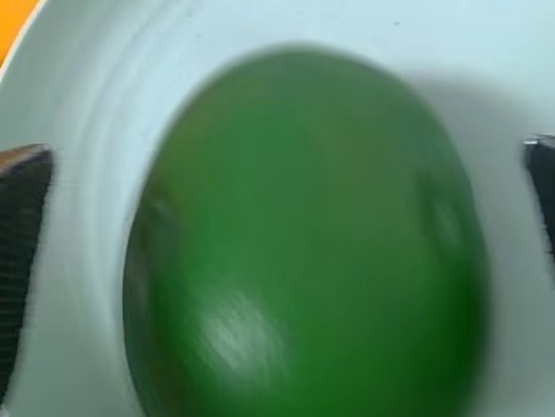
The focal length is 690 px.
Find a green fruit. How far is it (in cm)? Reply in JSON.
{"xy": [305, 270], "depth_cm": 8.9}
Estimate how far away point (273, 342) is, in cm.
8.6
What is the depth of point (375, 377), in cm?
8.5
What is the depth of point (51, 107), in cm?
16.4
